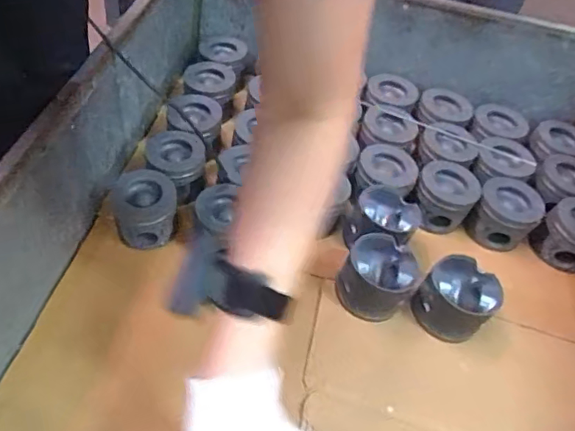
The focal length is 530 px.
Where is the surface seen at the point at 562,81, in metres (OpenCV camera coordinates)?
(0.444, -0.222, 0.940)

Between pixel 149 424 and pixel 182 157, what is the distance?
0.369 m

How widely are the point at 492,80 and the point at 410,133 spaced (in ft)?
0.640

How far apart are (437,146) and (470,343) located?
31.2cm

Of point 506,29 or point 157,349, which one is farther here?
point 506,29

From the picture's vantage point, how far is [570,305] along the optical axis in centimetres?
82.2

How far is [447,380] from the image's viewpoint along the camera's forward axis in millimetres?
700

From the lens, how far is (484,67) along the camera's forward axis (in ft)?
3.156

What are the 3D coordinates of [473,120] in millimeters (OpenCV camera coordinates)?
(311, -162, 954)

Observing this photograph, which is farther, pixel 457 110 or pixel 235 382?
pixel 457 110

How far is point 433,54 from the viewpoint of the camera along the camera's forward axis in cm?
95.7

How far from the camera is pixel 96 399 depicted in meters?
0.603

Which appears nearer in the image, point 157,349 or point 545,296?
point 157,349

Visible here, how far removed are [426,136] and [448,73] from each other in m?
0.152

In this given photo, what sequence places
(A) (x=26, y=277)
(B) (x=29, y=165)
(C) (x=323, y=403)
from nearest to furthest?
(B) (x=29, y=165) < (A) (x=26, y=277) < (C) (x=323, y=403)

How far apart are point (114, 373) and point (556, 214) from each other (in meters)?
0.673

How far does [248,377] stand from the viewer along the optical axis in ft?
1.387

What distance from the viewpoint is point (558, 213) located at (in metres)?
0.857

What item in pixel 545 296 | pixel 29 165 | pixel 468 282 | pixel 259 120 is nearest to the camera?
pixel 259 120

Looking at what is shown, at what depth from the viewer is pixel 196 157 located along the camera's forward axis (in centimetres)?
77.8

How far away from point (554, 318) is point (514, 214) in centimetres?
15.2

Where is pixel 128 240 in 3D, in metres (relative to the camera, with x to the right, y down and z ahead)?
(-0.220, 0.034, 0.713)

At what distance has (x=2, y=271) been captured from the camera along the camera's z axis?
0.530 m
